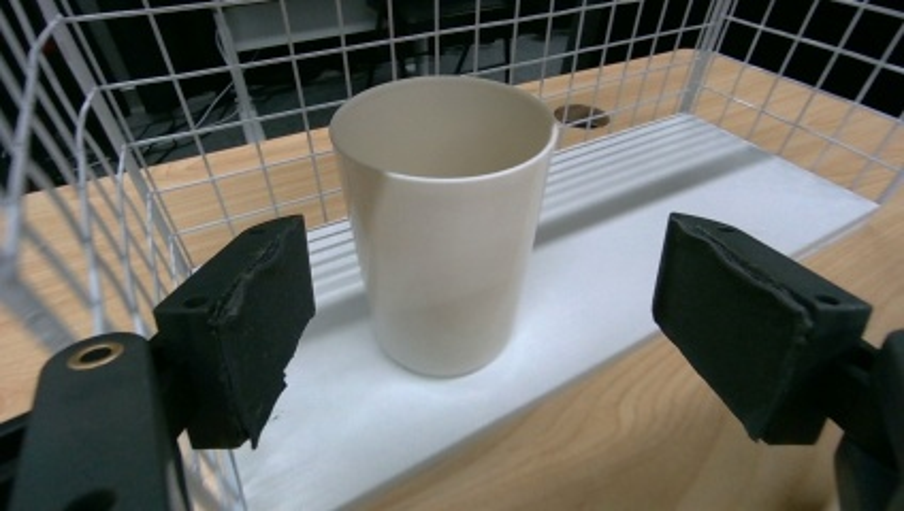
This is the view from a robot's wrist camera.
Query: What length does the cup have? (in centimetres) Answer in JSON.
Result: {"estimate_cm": 11.8}
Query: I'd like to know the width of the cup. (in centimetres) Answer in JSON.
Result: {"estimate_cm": 6.4}
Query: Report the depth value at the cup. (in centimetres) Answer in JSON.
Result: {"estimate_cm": 18.8}
